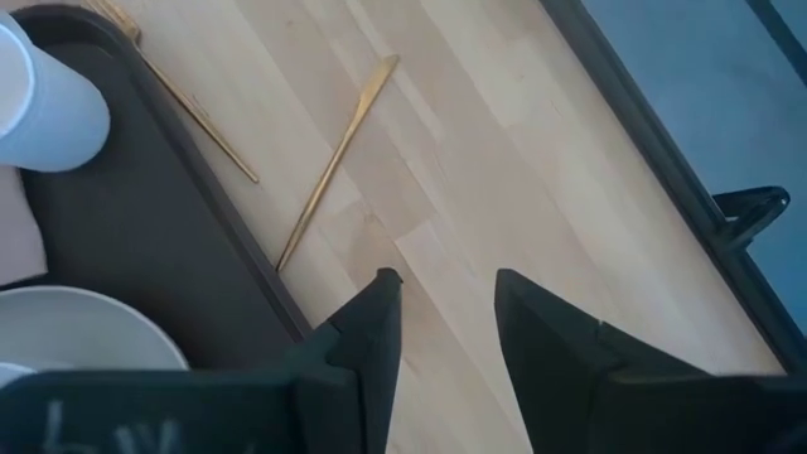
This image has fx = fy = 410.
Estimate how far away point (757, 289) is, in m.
0.358
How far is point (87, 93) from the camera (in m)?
0.299
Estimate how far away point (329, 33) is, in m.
0.361
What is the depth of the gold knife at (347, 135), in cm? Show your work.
True size: about 21.1 cm
Edge pixels: (276, 266), (391, 56)
Size in the image = sqrt((391 - 276)^2 + (266 - 56)^2) = 239 px
Depth = focal length * true size / size in the image = 410 * 21.1 / 239 = 36.2 cm
